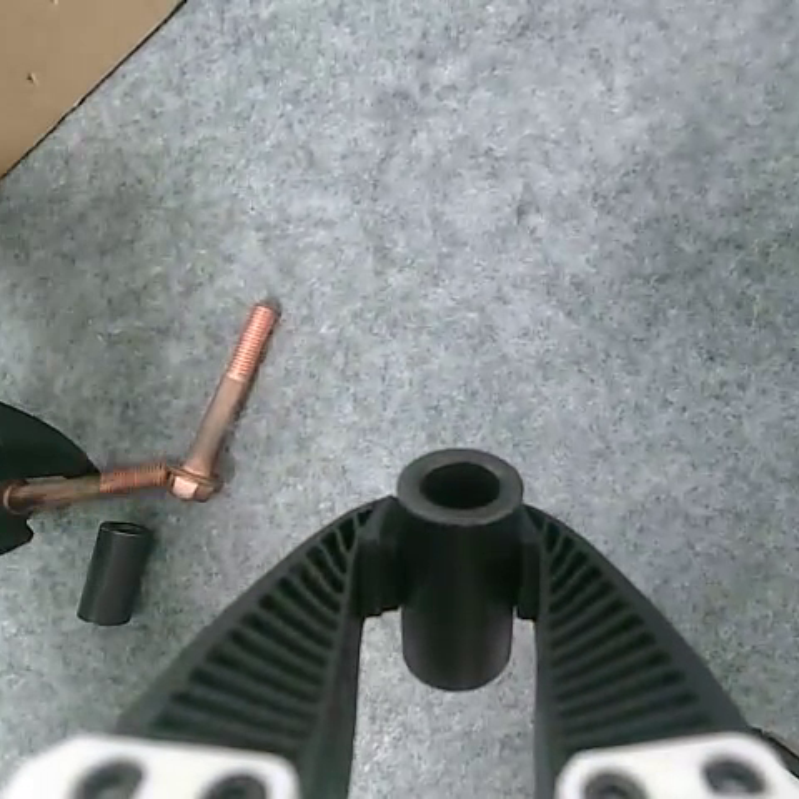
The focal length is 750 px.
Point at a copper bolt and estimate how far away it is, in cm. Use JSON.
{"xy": [195, 481], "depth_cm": 26.6}
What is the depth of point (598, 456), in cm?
25.0
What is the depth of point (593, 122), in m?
0.261
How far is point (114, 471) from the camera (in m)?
0.282
